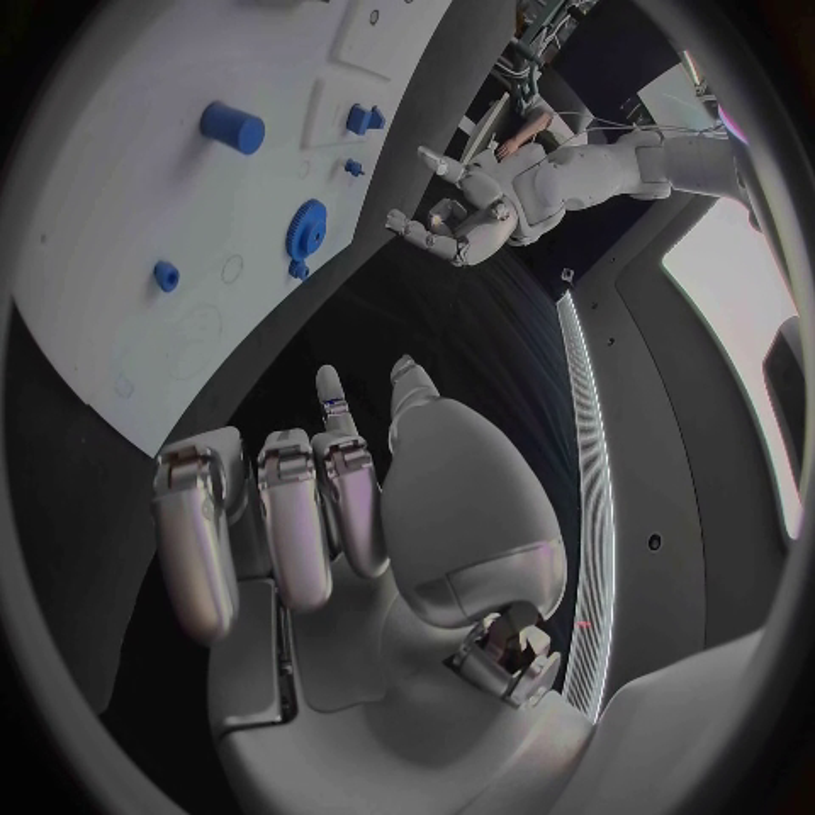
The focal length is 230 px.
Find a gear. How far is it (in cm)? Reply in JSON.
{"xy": [306, 226], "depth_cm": 20.2}
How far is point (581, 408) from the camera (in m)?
1.65
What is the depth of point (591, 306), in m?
2.00
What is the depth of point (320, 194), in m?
0.20
